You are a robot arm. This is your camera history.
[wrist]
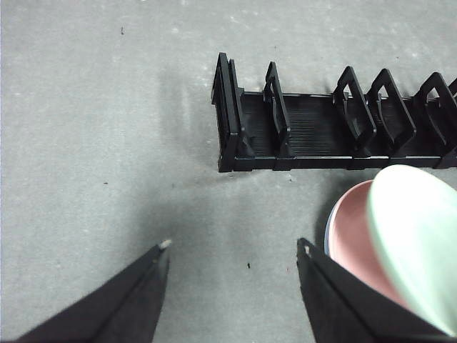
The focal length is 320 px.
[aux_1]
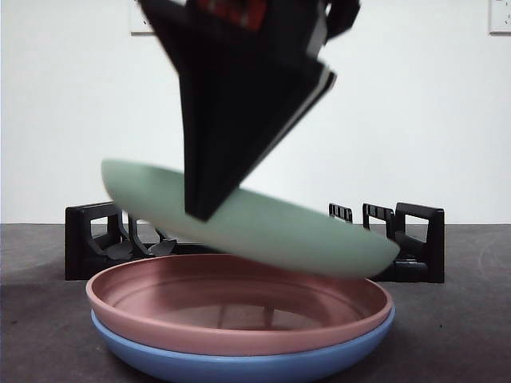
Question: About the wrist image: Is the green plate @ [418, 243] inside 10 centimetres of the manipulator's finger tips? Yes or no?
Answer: No.

